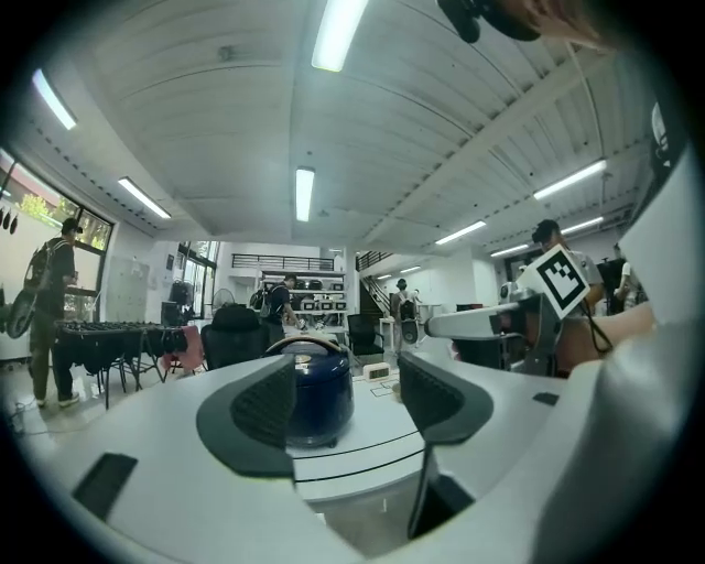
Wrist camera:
the spot at pixel <234, 195> distance to camera	7.3 ft.
depth at the spot at pixel <239, 340>	3.4 ft.
the spot at pixel <396, 206> camera depth	9.4 ft.
the spot at pixel <473, 185> depth	6.8 ft.
the spot at pixel <259, 212> z distance from camera	9.2 ft.
estimated depth of the spot at pixel <212, 205>	7.7 ft.
the spot at pixel <314, 302> depth	11.4 ft.
